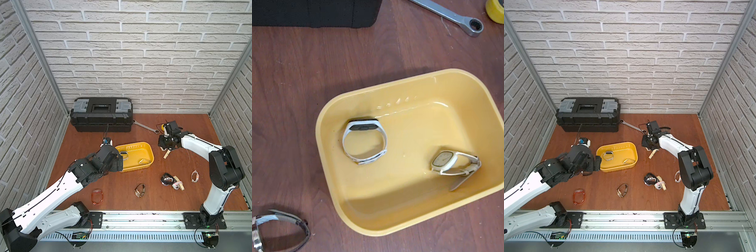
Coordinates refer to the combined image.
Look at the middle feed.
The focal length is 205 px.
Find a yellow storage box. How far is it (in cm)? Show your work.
Position in the image: (325, 159)
Endpoints: (394, 81), (436, 215)
Size in pixels = √((436 − 394)² + (215 − 81)²) = 140 px
Actual size ≈ 16.7 cm
Distance from the camera = focal length × actual size / size in pixels = 205 × 16.7 / 140 = 24.5 cm
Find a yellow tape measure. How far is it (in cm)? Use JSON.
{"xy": [499, 6], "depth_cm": 38.3}
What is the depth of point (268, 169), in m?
0.283
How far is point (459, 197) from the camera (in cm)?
27.0
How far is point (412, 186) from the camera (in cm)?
30.3
